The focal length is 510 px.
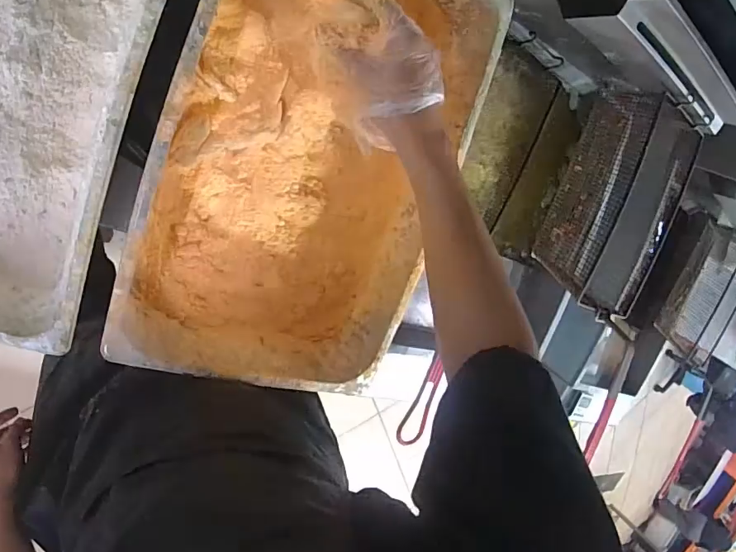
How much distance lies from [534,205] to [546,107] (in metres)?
0.179

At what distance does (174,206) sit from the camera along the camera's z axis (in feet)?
1.796

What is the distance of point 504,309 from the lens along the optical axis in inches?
17.05

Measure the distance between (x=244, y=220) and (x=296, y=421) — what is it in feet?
0.800

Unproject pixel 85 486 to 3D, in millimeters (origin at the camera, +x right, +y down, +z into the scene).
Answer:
(-251, 199, 386)

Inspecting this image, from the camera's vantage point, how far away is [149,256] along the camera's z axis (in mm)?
537

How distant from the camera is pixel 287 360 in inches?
23.51

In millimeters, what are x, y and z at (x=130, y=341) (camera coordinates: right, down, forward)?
(-236, 67, 467)

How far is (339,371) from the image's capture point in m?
0.617

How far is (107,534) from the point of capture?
0.320 metres

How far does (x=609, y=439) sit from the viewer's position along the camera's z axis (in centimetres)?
303.1

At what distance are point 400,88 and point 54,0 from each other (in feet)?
1.171

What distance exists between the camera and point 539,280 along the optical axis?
3.106 feet

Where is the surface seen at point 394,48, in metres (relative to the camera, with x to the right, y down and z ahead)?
(0.030, -0.199, 0.417)

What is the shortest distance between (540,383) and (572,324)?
65.4 cm

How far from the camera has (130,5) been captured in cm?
43.7
